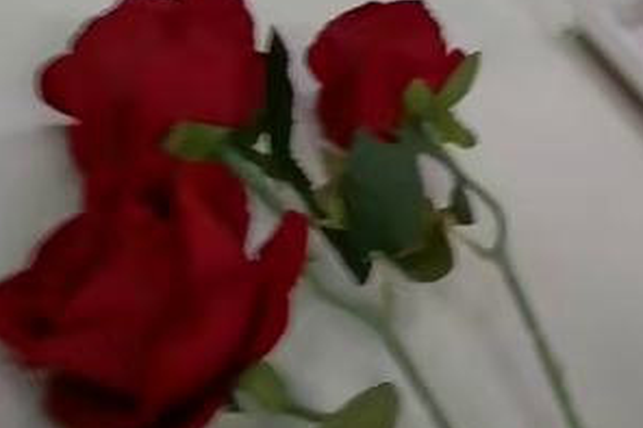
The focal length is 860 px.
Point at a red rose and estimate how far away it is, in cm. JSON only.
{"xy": [368, 64], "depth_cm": 40.1}
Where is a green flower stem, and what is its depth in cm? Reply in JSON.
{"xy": [500, 248], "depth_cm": 46.1}
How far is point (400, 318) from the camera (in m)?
0.379
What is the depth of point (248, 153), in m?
0.307
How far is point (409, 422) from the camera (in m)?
0.340
